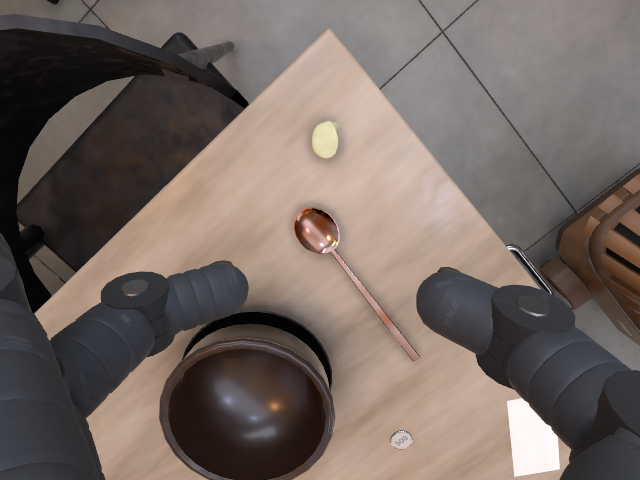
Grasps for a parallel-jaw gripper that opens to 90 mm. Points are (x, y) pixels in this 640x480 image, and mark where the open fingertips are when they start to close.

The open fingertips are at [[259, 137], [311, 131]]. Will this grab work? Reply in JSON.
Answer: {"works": false, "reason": "finger_hits_object"}

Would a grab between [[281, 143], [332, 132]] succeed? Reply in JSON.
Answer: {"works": false, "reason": "finger_hits_object"}

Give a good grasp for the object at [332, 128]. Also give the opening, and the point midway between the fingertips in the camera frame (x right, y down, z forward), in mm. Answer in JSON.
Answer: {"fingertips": [[300, 139], [349, 140]], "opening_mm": 46, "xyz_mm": [4, -95, 412]}

